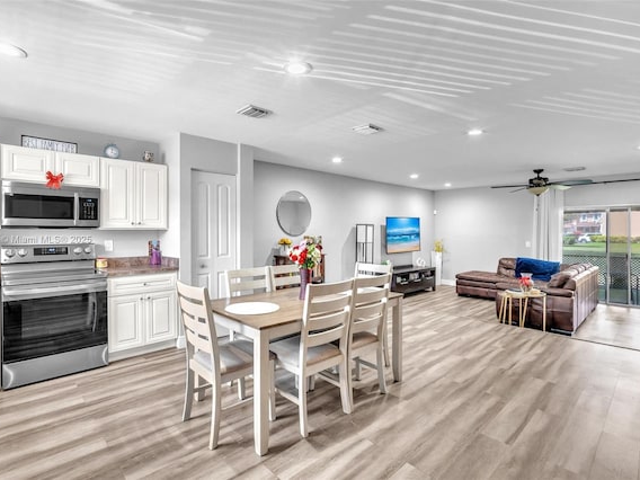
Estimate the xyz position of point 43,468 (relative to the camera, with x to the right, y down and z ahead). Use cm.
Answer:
(-160, 132, 194)

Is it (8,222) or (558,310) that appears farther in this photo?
(558,310)

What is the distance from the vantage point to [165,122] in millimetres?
3442

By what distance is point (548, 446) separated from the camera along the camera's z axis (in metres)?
2.26

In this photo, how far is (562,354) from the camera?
13.1 feet

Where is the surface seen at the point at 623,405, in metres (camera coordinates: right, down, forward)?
(2.39, 1.30, 2.82)

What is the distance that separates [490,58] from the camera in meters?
2.18

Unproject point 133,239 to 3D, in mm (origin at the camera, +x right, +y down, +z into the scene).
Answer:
(-2251, -7, 4092)

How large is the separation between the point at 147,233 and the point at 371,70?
10.7 ft

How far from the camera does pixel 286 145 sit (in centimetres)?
440

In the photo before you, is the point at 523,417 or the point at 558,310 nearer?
the point at 523,417

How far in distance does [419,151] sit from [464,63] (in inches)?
99.1

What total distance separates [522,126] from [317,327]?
2.97 metres

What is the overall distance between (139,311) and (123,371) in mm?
608

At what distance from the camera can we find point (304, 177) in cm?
605

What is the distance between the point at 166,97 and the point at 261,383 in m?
2.36

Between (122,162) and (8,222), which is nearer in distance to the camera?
(8,222)

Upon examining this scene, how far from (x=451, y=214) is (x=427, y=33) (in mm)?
7721

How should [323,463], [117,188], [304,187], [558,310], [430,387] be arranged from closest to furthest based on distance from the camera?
[323,463] → [430,387] → [117,188] → [558,310] → [304,187]

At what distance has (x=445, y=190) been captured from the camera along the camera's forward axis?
30.2 ft

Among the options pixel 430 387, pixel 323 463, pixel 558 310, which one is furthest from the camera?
pixel 558 310

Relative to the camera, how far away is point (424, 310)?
6015 mm

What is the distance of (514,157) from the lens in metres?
5.03
